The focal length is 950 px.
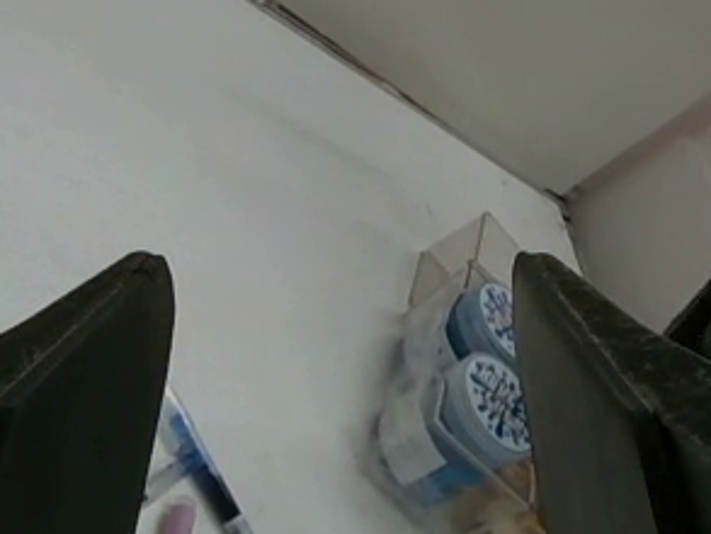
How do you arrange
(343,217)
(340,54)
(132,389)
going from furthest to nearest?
(340,54) → (343,217) → (132,389)

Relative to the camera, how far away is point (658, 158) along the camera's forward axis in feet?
3.344

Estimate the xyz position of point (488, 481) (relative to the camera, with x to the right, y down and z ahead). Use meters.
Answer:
(0.074, 0.118, 0.541)

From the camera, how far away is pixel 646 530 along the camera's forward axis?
0.076m

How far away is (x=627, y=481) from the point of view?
81 millimetres

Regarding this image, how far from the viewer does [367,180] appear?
2.333 ft

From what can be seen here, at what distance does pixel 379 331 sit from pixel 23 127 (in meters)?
0.264

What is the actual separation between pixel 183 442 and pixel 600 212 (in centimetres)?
71.3

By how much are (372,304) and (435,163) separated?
22.7cm

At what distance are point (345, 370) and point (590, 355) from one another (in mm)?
481

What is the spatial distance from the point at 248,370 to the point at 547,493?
1.312 feet

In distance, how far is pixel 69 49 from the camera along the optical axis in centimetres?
51.7

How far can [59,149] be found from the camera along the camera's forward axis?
18.73 inches

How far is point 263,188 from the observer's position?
60.0 centimetres

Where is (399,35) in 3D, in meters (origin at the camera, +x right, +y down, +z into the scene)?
(0.038, -0.202, 0.813)

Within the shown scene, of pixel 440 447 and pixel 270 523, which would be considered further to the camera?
pixel 440 447

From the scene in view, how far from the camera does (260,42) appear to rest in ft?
2.246

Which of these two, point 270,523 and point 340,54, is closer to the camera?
point 270,523

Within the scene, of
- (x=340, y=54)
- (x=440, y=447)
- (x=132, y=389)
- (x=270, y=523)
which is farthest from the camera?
(x=340, y=54)

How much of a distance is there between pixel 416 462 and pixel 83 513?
17.49 inches

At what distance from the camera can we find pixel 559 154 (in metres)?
1.003

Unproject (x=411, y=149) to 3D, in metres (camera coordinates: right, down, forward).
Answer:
(0.047, -0.100, 0.794)

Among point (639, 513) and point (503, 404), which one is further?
point (503, 404)
